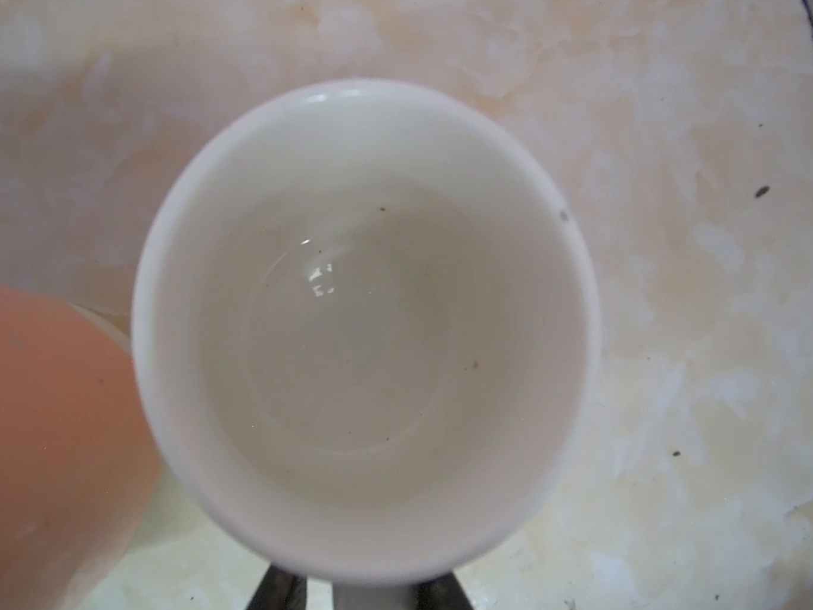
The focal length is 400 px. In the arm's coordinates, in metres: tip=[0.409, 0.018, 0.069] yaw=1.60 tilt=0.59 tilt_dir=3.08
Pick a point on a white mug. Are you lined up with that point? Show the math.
White mug: at (369, 328)
Spot straight below the gripper: (349, 556)
Error right in the picture ~ 0.011 m
Error up in the picture ~ 0.057 m
Picture right, in the arm's axes = (cos(yaw), sin(yaw)) = (cos(1.60), sin(1.60)) = (-0.029, 1.000)
Picture up, in the arm's axes = (-sin(yaw), cos(yaw)) = (-1.000, -0.029)
Move = error right * picture right + error up * picture up = 0.011 * (-0.029, 1.000) + 0.057 * (-1.000, -0.029) = (-0.057, 0.009) m
Target = tip + move = (0.409, 0.018) + (-0.057, 0.009) = (0.352, 0.027) m
Distance to move = sqrt((-0.057)**2 + 0.009**2) = 0.058 m
Lined up (within 0.02 m)? 0.058 >= 0.02, so no
